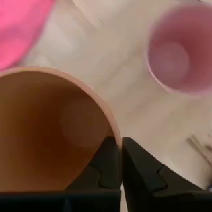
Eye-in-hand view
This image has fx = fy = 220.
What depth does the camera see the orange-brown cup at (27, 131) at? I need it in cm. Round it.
15 centimeters

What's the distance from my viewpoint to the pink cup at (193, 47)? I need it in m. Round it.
0.27 meters

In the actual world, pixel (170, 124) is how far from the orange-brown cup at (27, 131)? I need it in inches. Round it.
8 inches

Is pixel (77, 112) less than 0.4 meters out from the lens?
yes

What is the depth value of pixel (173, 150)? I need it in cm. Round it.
35 centimeters

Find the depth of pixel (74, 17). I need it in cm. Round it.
35 centimeters

